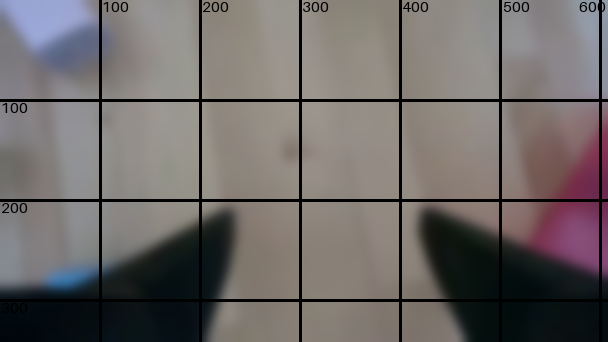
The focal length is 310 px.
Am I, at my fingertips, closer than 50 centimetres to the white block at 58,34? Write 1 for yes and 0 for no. 1
